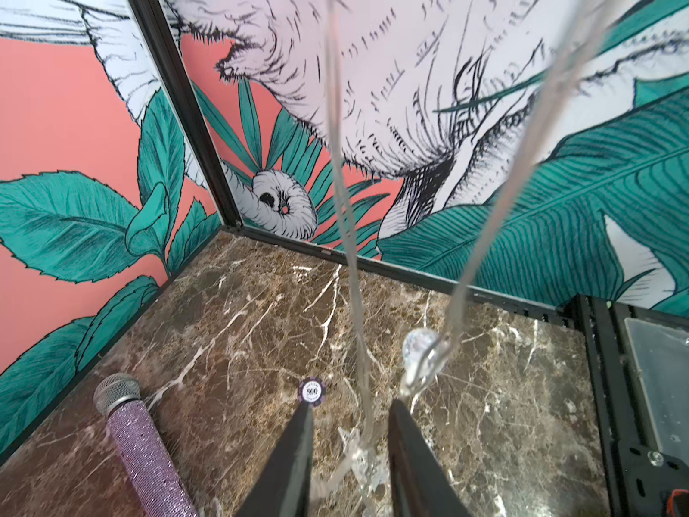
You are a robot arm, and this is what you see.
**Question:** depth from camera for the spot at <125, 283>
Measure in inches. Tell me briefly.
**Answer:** Roughly 20.9 inches.

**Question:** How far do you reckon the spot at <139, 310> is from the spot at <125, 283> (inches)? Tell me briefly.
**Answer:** Straight line: 2.1 inches.

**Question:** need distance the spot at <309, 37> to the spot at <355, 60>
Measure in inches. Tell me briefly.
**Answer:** It's about 2.8 inches.

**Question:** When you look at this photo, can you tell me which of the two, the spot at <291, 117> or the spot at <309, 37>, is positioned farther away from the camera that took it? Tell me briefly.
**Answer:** I'd go with the spot at <291, 117>.

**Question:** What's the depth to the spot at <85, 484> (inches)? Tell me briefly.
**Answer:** 14.5 inches, roughly.

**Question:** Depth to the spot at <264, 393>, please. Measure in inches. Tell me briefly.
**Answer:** Roughly 16.7 inches from the viewpoint.

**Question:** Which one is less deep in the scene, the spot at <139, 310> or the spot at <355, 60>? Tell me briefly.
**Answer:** The spot at <355, 60>.

